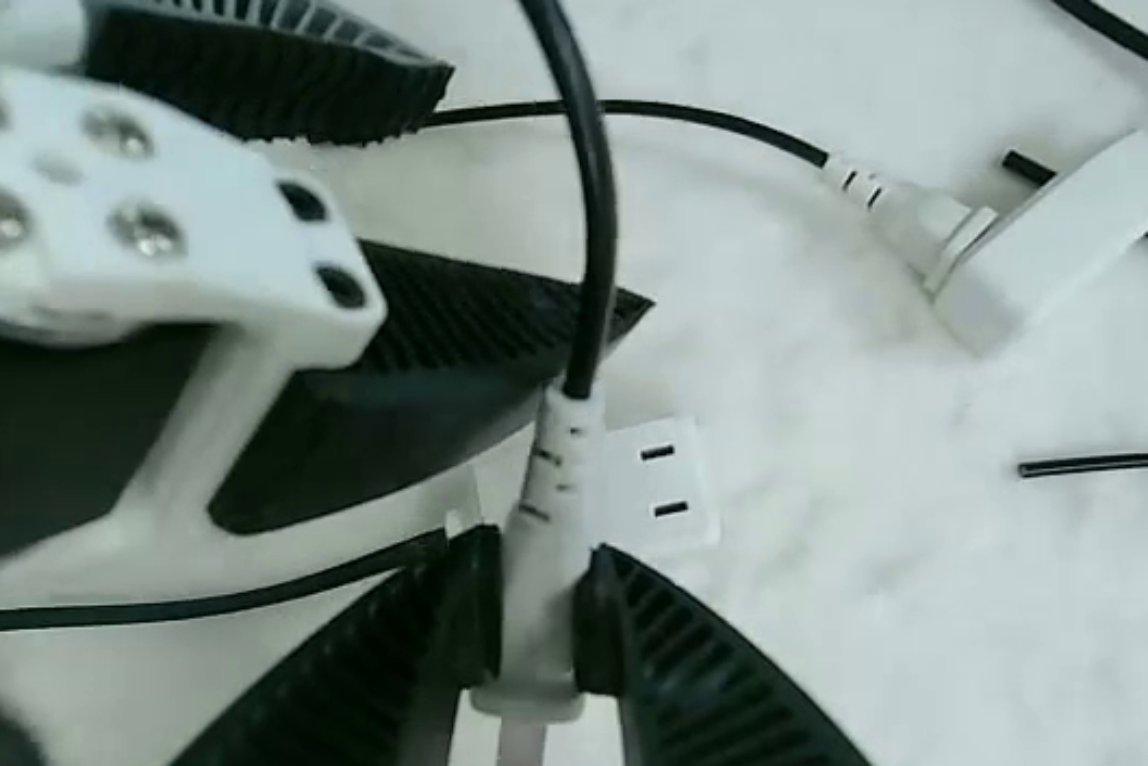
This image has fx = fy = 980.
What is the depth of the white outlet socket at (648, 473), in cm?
22.1
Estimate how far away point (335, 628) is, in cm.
11.4
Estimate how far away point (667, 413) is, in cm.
22.9
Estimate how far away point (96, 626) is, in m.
0.223
